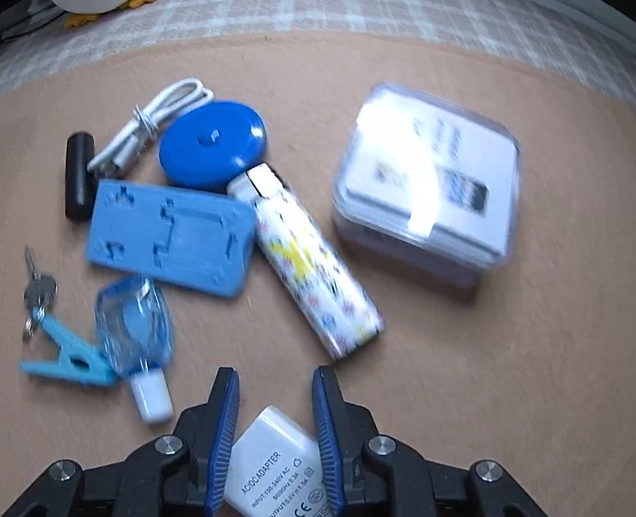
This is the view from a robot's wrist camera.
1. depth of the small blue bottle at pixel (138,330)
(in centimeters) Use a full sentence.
The estimated depth of the small blue bottle at pixel (138,330) from the camera is 12.2 centimeters.
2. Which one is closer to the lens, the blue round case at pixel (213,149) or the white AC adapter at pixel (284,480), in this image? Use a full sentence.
Comparing how far the blue round case at pixel (213,149) and the white AC adapter at pixel (284,480) are from the camera, the nearer is the white AC adapter.
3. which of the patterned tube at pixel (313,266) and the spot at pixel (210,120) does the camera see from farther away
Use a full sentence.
Of the two, the patterned tube at pixel (313,266) and the spot at pixel (210,120), the farther is the spot at pixel (210,120).
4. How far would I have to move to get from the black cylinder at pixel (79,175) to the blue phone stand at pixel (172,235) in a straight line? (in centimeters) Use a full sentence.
As the crow flies, the black cylinder at pixel (79,175) to the blue phone stand at pixel (172,235) is 6.9 centimeters.
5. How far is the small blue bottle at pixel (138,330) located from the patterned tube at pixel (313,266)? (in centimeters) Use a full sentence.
The distance of the small blue bottle at pixel (138,330) from the patterned tube at pixel (313,266) is about 7.2 centimeters.
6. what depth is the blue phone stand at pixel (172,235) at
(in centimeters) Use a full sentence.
The blue phone stand at pixel (172,235) lies at roughly 13.5 centimeters from the camera.
